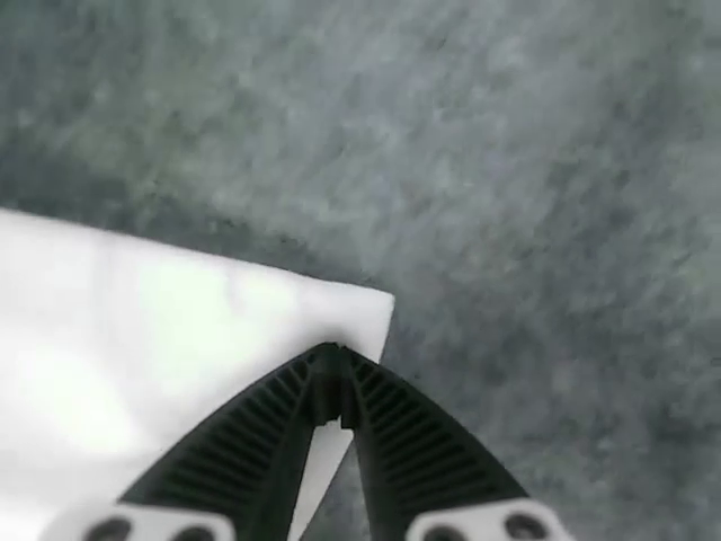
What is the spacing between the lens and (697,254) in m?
0.131

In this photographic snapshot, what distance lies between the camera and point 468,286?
5.02 inches

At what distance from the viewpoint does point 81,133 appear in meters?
0.114

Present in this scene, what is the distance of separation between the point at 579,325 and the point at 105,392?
0.119 m

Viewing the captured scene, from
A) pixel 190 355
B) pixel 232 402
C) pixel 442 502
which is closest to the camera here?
pixel 442 502

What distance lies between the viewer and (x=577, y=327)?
131mm

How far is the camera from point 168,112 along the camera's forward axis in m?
0.115

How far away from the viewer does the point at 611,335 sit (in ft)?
0.433

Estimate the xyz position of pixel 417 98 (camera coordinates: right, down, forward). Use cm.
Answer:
(1.1, -4.0, 11.9)

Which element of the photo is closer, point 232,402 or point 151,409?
point 232,402

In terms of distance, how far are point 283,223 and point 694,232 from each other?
0.340ft

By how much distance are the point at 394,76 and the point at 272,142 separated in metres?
0.032

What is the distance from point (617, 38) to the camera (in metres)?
0.121

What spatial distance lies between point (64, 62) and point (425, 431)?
0.110m

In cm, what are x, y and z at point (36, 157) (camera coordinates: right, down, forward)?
(-7.5, -2.6, 11.4)

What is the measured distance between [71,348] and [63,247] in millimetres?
24

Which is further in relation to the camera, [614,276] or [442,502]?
[614,276]

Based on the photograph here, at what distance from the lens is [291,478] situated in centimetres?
9.9

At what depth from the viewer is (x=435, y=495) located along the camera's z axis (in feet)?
0.269

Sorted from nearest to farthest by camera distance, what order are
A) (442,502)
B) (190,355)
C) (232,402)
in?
1. (442,502)
2. (232,402)
3. (190,355)

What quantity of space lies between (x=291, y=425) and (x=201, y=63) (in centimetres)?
8.1

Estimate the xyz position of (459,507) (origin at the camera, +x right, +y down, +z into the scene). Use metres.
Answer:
(0.013, 0.036, 0.078)

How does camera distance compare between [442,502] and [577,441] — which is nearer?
[442,502]
